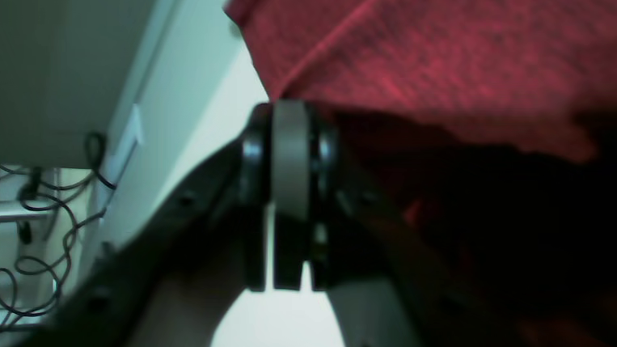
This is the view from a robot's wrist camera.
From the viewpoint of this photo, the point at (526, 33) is 157 mm away.
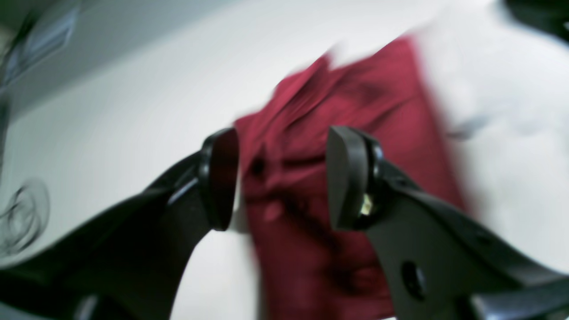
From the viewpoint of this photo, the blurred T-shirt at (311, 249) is 216 mm away.
